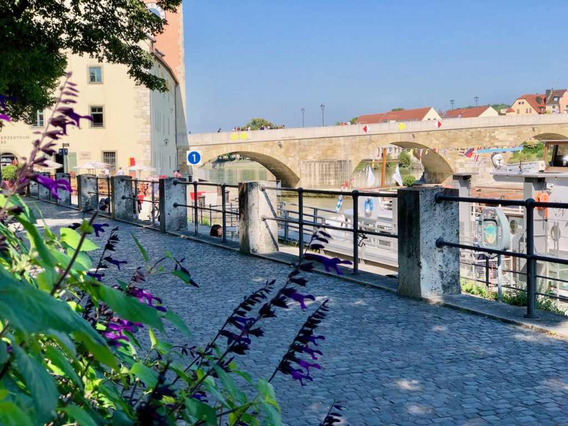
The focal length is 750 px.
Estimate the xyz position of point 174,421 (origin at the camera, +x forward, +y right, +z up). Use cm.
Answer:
(162, -24, -45)

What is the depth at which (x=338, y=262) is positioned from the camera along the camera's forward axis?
1.90 metres

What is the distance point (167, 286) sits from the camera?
7660 millimetres

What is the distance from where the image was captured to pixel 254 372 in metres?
4.45

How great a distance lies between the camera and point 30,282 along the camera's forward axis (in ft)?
6.89

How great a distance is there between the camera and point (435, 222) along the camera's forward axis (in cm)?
664

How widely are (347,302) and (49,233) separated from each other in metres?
4.77

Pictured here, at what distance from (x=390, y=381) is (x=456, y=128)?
6240 cm

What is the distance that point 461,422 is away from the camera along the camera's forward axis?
11.7ft

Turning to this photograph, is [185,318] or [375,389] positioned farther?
[185,318]

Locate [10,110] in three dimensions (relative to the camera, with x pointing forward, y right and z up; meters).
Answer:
(22.70, -8.27, 3.09)

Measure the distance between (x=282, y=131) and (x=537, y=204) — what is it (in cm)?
5054

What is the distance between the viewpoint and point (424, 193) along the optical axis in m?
6.57

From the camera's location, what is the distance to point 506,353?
15.7ft

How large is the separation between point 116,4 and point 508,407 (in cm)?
1463

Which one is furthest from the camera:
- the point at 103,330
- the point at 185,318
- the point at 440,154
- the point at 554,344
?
the point at 440,154

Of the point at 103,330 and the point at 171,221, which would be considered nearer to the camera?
the point at 103,330

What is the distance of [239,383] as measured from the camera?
13.7ft

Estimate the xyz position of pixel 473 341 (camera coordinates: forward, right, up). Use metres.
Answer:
(5.11, 1.29, -0.88)

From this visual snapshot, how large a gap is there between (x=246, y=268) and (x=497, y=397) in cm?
521

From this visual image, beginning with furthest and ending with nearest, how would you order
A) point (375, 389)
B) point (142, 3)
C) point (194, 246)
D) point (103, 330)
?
point (142, 3) → point (194, 246) → point (375, 389) → point (103, 330)

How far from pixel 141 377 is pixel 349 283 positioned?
6143mm

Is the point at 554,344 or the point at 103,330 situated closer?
the point at 103,330
